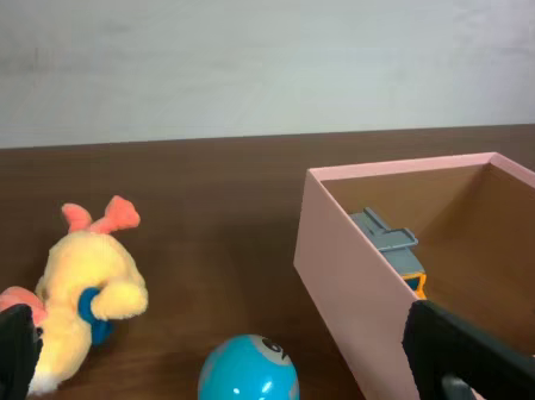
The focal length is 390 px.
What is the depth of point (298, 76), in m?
0.615
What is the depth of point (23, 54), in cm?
53.5
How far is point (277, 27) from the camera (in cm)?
57.4
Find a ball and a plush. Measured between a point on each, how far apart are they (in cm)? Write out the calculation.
Ball: at (249, 370), depth ≈ 20.7 cm
Plush: at (89, 287), depth ≈ 26.8 cm
Offset in the image plane ≈ 11.1 cm
Depth offset = 26.8 - 20.7 = 6.1 cm
Total distance = √(offset in the image plane² + depth offset²) = √(11.1² + 6.1²) = 12.7 cm
